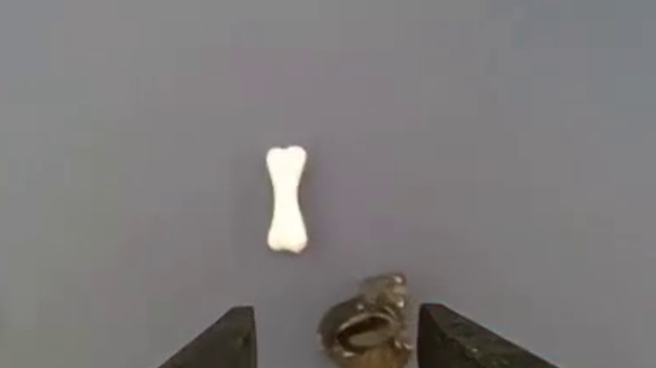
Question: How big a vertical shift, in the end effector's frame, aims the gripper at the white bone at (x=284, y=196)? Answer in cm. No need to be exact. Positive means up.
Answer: +2

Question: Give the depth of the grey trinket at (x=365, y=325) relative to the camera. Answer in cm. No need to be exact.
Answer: 12

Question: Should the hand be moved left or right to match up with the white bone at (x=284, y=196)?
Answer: left

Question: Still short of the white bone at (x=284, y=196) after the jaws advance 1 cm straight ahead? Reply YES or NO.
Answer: YES

